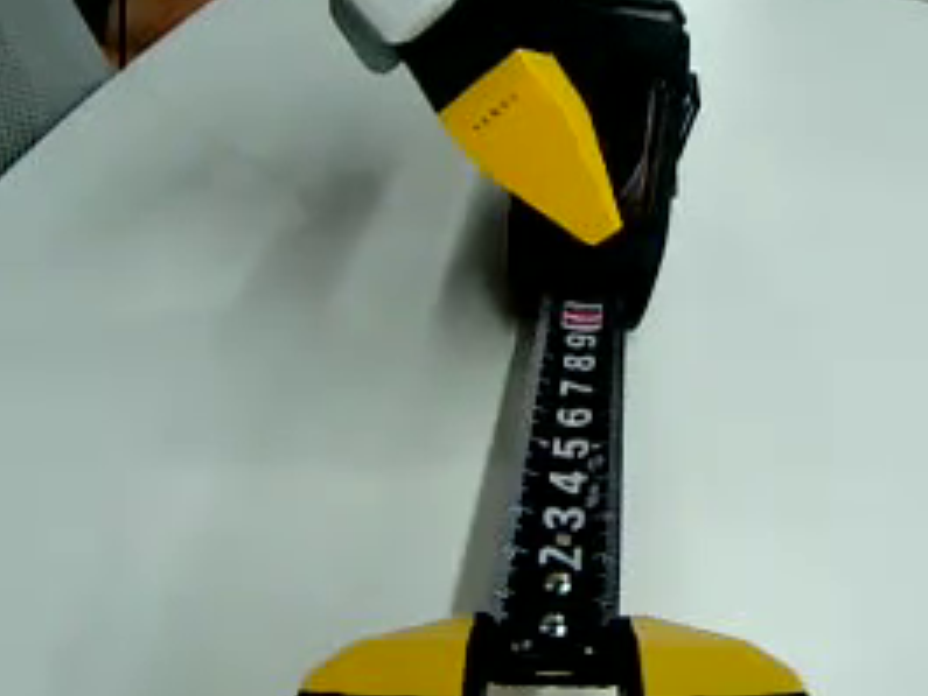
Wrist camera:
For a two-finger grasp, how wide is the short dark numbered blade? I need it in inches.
0.8 in
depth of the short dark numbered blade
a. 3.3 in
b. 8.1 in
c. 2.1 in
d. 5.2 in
d
